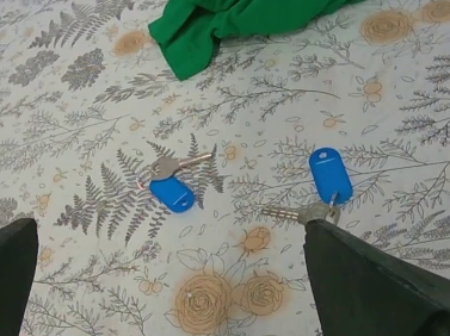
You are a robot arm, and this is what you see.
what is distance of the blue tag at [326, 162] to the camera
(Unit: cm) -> The camera is 32.6 cm from the blue tag at [326, 162].
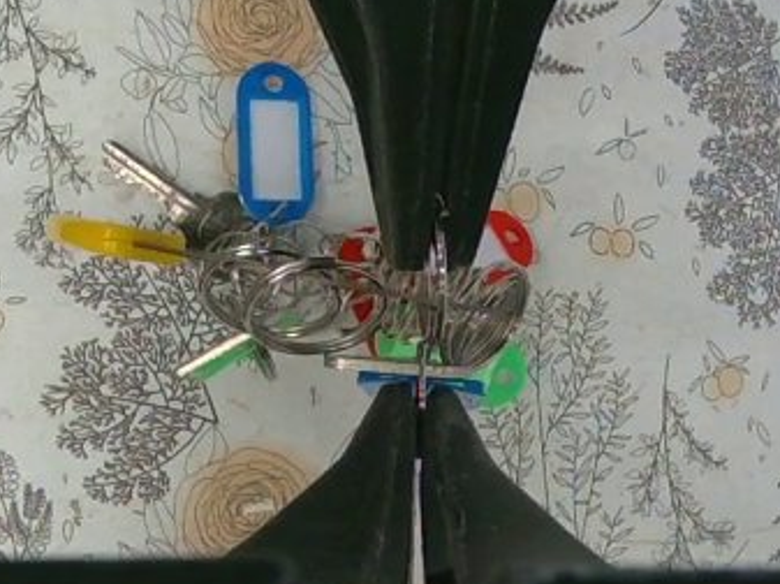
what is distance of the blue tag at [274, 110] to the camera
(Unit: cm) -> The camera is 26.8 cm from the blue tag at [274, 110].
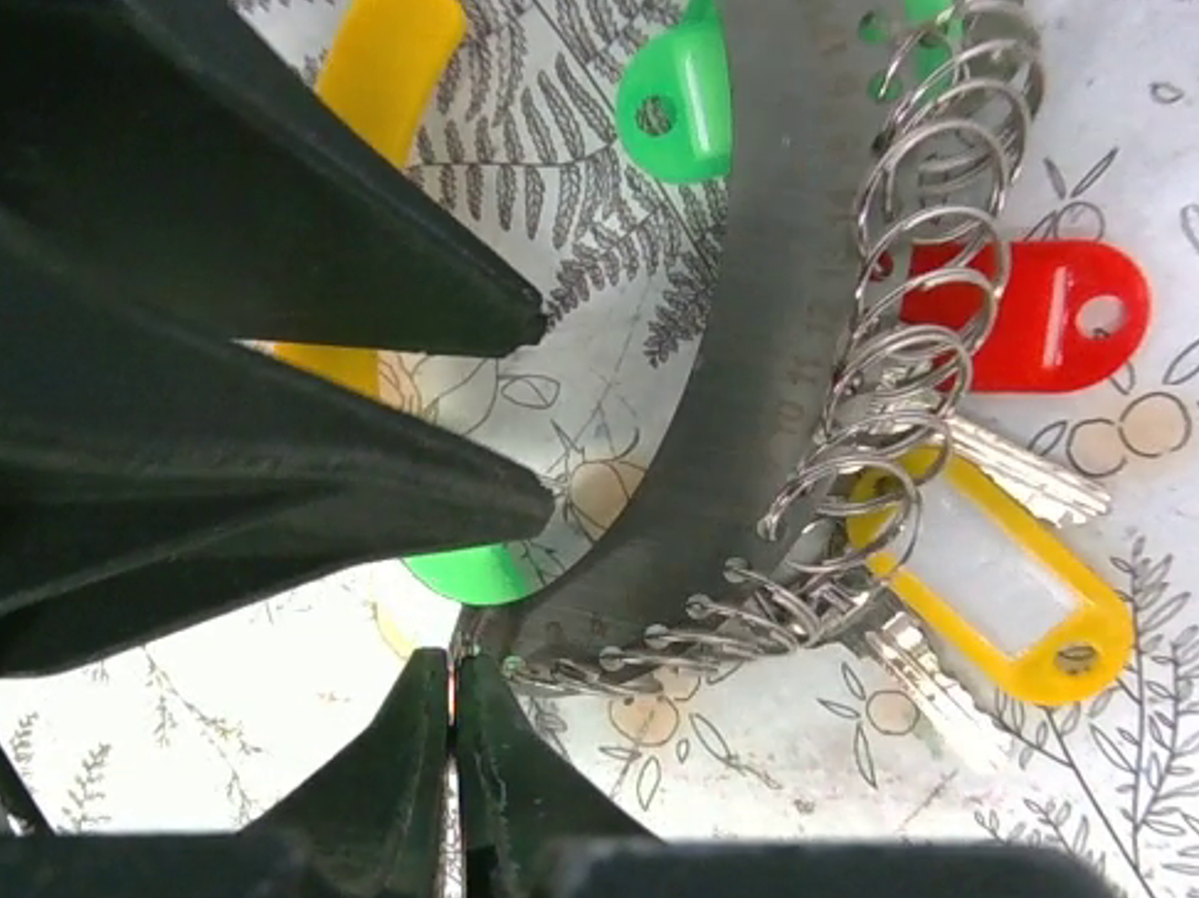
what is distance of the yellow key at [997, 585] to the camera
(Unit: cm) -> The camera is 14.8 cm from the yellow key at [997, 585].
